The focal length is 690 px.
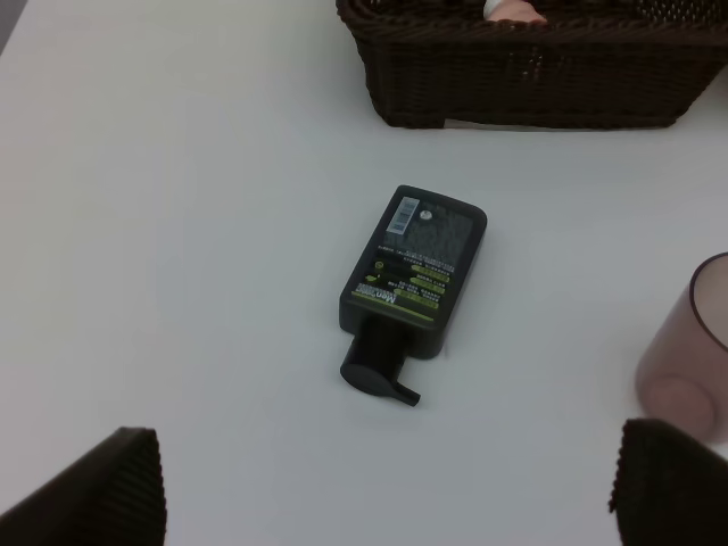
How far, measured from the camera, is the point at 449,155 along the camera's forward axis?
0.518 m

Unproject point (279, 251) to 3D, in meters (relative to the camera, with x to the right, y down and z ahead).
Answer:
(-0.061, -0.017, 0.460)

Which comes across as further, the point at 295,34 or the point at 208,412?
the point at 295,34

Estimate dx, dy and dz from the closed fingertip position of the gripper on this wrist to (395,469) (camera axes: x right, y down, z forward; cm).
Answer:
(1.0, 7.4, 25.2)

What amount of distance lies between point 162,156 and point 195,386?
7.54 inches

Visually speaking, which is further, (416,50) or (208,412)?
(416,50)

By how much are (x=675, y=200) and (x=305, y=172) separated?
26.6 centimetres

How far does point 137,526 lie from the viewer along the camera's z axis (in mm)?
110

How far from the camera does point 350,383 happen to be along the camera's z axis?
1.309ft

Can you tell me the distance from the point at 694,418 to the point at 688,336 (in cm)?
5.8

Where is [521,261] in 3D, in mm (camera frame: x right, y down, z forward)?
(101, -11, 461)

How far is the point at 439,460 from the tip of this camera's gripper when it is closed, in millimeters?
267

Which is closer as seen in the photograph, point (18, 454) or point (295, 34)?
point (18, 454)

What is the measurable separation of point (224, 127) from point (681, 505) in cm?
47.7

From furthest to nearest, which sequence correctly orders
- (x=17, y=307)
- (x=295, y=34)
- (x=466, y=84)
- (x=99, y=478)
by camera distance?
(x=295, y=34) > (x=466, y=84) > (x=17, y=307) > (x=99, y=478)

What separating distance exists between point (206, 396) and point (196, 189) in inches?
6.39

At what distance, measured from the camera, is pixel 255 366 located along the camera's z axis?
410 mm

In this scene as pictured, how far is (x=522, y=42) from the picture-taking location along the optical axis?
0.454m

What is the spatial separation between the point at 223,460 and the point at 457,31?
297mm

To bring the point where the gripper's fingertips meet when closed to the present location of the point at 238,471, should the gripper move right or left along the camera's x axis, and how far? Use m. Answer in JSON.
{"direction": "left", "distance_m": 0.074}

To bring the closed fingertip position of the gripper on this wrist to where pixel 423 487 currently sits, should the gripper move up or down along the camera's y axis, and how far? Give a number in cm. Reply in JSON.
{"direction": "down", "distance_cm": 8.2}

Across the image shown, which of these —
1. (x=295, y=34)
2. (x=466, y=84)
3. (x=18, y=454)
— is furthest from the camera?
(x=295, y=34)

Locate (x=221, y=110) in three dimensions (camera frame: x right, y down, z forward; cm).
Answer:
(-11.5, -13.0, 53.7)

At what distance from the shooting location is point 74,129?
1.701ft

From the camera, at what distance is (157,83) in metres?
0.552

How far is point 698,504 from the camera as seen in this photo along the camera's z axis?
0.095m

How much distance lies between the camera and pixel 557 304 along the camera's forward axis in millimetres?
442
